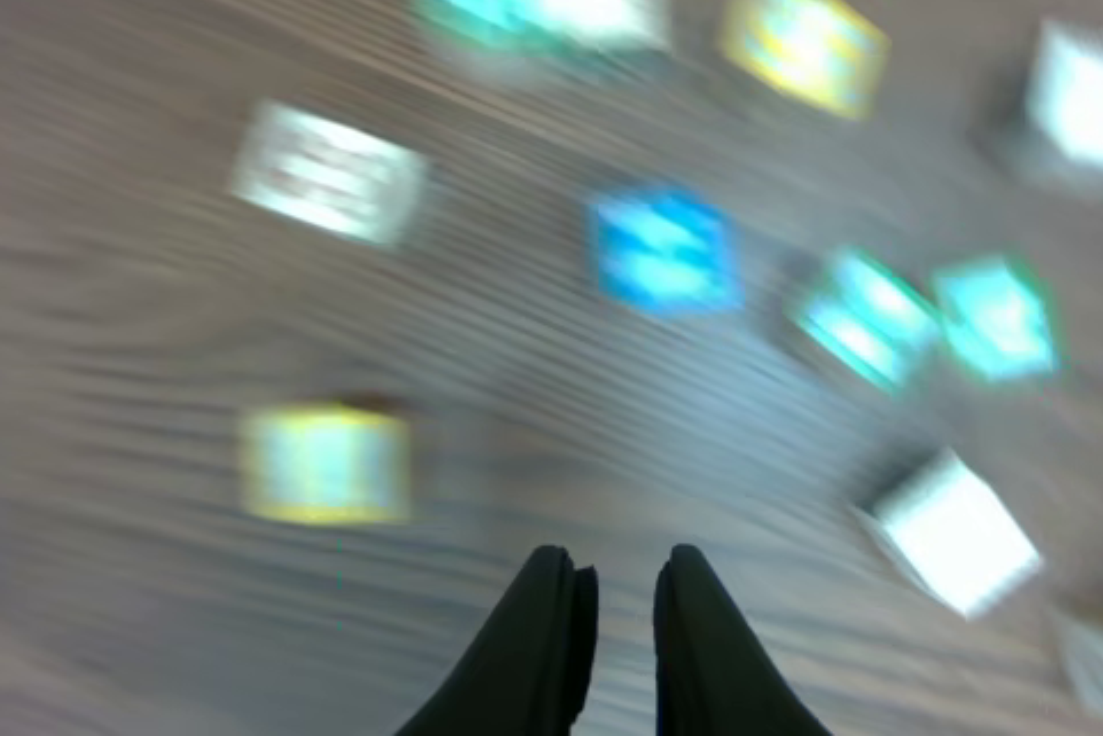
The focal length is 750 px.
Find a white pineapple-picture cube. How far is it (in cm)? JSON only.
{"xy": [943, 526], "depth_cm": 21.1}
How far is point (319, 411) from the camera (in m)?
0.209
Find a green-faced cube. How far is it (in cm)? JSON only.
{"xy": [865, 315], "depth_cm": 21.4}
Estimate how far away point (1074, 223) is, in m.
0.250
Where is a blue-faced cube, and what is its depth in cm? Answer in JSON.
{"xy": [656, 232], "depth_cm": 21.3}
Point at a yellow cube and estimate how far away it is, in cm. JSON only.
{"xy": [326, 450], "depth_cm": 20.7}
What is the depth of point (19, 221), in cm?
23.9
